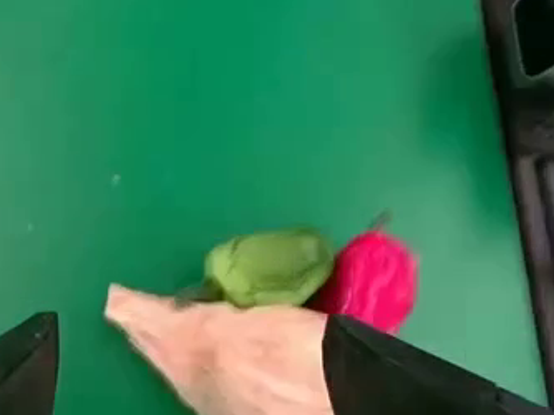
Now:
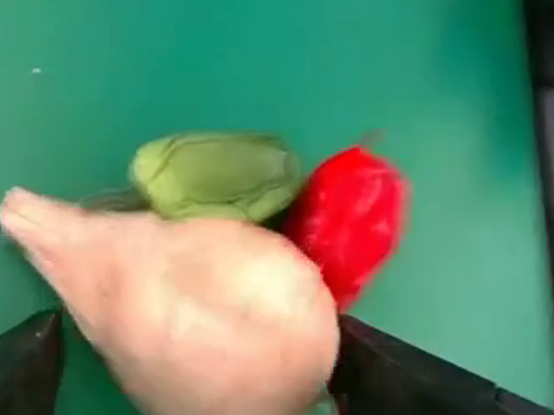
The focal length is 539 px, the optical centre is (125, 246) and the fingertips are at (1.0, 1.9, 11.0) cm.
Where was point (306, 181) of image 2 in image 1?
[337, 261]
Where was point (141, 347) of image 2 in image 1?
[228, 411]
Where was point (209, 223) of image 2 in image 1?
[276, 311]
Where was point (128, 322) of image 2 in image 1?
[217, 392]
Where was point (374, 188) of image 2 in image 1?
[391, 264]
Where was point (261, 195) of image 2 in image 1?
[306, 278]
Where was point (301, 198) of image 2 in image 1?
[334, 275]
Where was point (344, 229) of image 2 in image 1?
[371, 299]
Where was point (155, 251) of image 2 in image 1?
[233, 335]
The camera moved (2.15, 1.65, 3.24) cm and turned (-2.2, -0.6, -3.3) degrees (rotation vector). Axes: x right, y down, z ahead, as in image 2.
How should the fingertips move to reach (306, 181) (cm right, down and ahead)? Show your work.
In image 1: (337, 261)
Lens distortion: small
Without the rotation = (337, 261) rotated by (2.2, 0.6, 3.3) degrees = (343, 253)
Shift in y = 253 - 181 = 72 px
Pixels from centre = 253 - 246 = 7 px
Depth = (focal length * move down - pixels from centre * move ahead) / shift = (539 * 1.65 - 7 * 3.24) / 72 = (889.35 - 22.68) / 72 = 866.67 / 72 = 12.0 cm
Right of the camera = (x - centre x) * depth / focal length = (306 - 125) * 12.0 / 539 = 4.0 cm
Down from the camera = (y - centre y) * depth / focal length = (181 - 246) * 12.0 / 539 = -1.4 cm
From the fingertips = (right, down, depth) - fingertips = (4.0, -1.4, 12.0) - (1.0, 1.9, 11.0) = (3.0, -3.3, 1.0) cm
Is that point where the fingertips would close? no
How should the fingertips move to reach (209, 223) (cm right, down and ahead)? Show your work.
In image 1: (276, 311)
Lens distortion: small
Without the rotation = (276, 311) rotated by (2.2, 0.6, 3.3) degrees = (278, 299)
Shift in y = 299 - 223 = 76 px
Pixels from centre = 299 - 246 = 53 px
Depth = (focal length * move down - pixels from centre * move ahead) / shift = (539 * 1.65 - 53 * 3.24) / 76 = (889.35 - 171.72) / 76 = 717.63 / 76 = 9.4 cm
Right of the camera = (x - centre x) * depth / focal length = (209 - 125) * 9.4 / 539 = 1.5 cm
Down from the camera = (y - centre y) * depth / focal length = (223 - 246) * 9.4 / 539 = -0.4 cm
From the fingertips = (right, down, depth) - fingertips = (1.5, -0.4, 9.4) - (1.0, 1.9, 11.0) = (0.5, -2.3, -1.6) cm
Is that point where the fingertips would close? no
